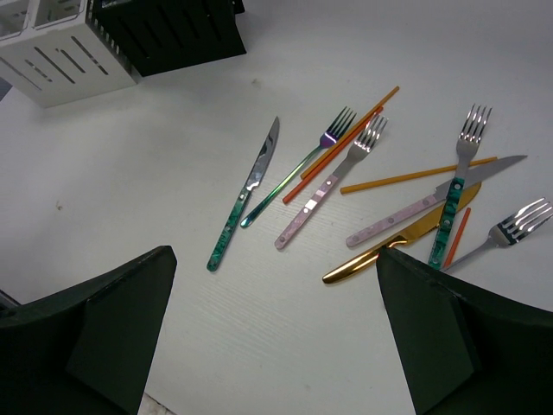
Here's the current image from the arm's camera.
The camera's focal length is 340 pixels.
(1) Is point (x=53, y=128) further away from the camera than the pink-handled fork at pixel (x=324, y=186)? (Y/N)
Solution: Y
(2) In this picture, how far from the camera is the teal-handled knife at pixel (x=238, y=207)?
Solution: Roughly 44.0 cm
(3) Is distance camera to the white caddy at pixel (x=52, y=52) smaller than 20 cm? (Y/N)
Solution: N
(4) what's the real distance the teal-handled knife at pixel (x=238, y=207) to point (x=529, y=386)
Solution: Roughly 39.2 cm
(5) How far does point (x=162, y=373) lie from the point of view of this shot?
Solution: Roughly 38.7 cm
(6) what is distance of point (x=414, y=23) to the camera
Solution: Roughly 50.0 cm
